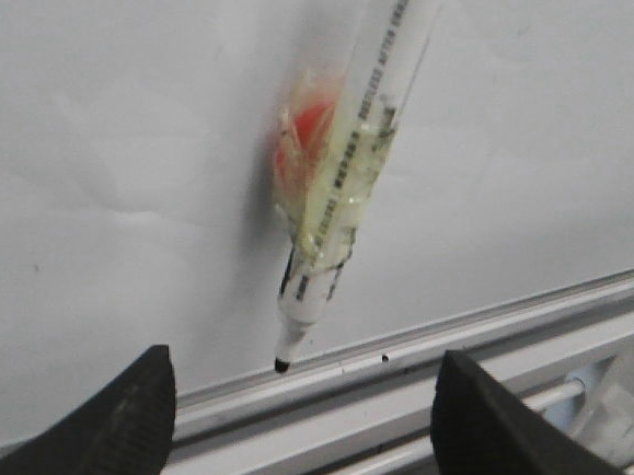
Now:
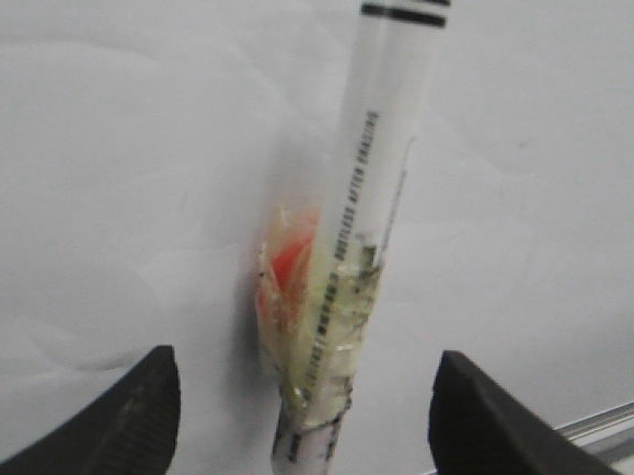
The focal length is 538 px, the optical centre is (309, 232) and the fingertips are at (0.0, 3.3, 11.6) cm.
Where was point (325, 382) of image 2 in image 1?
[335, 231]
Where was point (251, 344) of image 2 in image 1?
[263, 201]
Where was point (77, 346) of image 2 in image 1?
[114, 186]
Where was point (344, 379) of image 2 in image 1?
[351, 229]
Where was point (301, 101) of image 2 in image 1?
out of view
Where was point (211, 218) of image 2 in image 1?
[242, 75]
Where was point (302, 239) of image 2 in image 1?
[327, 100]
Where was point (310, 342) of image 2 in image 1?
[326, 194]
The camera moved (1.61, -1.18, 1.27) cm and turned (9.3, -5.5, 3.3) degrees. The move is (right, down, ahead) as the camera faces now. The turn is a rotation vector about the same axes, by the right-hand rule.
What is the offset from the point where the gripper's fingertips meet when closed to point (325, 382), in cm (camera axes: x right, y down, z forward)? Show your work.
In image 1: (335, 231)
Lens distortion: small
Corrected for the turn = (335, 231) rotated by (-9.3, 5.5, -3.3) degrees = (390, 316)
Parallax in y = 316 - 382 = -66 px
Pixels from centre = 316 - 232 = 84 px
Depth = (focal length · move down - pixels from centre · move ahead) / parallax = (538 · (-1.18) - 84 · 1.27) / (-66) = (-634.84 - 106.68) / (-66) = -741.52 / (-66) = 11.2 cm
Right of the camera = (x - centre x) · depth / focal length = (325 - 309) · 11.2 / 538 = 0.3 cm
Down from the camera = (y - centre y) · depth / focal length = (382 - 232) · 11.2 / 538 = 3.1 cm
From the fingertips = (right, down, depth) - fingertips = (0.3, 3.1, 11.2) - (0.0, 3.3, 11.6) = (0.3, -0.2, -0.4) cm
Between the fingers? yes
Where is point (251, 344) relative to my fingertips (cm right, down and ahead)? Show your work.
In image 1: (263, 201)
Lens distortion: small
Corrected for the turn = (263, 201) rotated by (-9.3, 5.5, -3.3) degrees = (316, 290)
Parallax in x = 316 - 251 = 65 px
Pixels from centre = 316 - 309 = 7 px
Depth = (focal length · move right - pixels from centre · move ahead) / parallax = (538 · 1.61 - 7 · 1.27) / 65 = (866.18 - 8.89) / 65 = 857.29 / 65 = 13.2 cm
Right of the camera = (x - centre x) · depth / focal length = (251 - 309) · 13.2 / 538 = -1.4 cm
Down from the camera = (y - centre y) · depth / focal length = (344 - 232) · 13.2 / 538 = 2.7 cm
From the fingertips = (right, down, depth) - fingertips = (-1.4, 2.7, 13.2) - (0.0, 3.3, 11.6) = (-1.4, -0.6, 1.6) cm
Between the fingers? no
